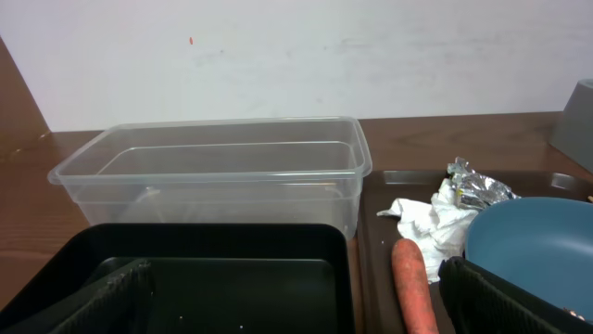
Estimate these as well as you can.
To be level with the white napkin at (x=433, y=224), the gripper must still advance 7.4 inches.
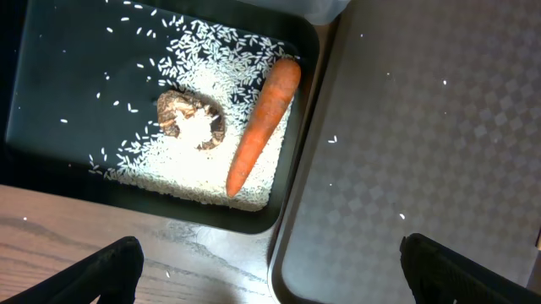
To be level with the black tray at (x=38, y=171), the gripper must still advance 5.8 inches.
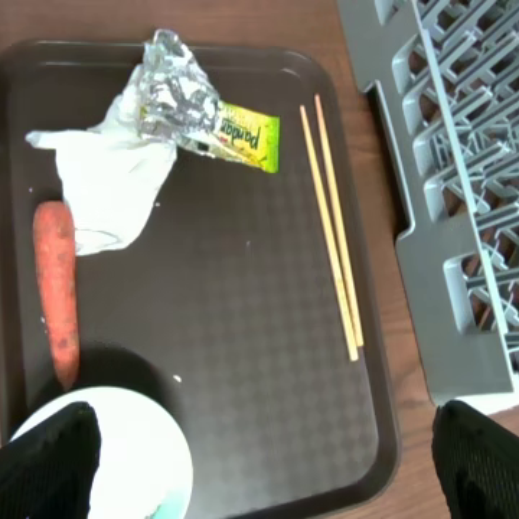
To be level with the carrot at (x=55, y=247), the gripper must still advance 9.2 inches.
